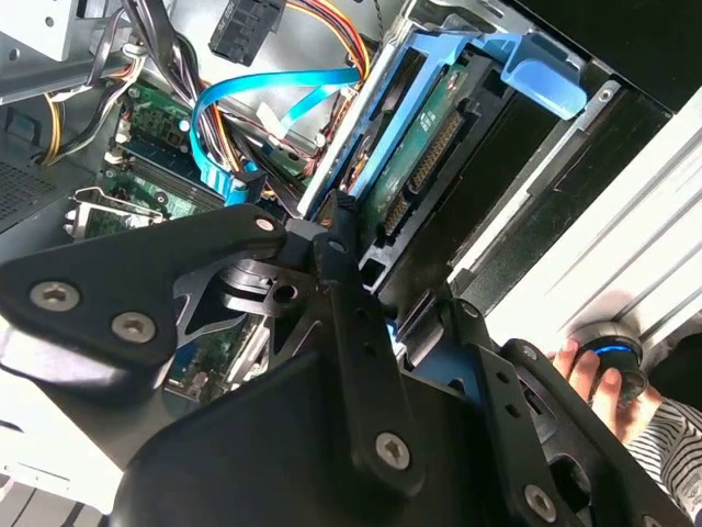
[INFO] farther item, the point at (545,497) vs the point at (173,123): the point at (173,123)
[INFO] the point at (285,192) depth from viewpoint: 0.285 meters
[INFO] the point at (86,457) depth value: 0.061 meters
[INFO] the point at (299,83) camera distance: 0.222 meters
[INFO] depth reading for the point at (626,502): 0.079 meters
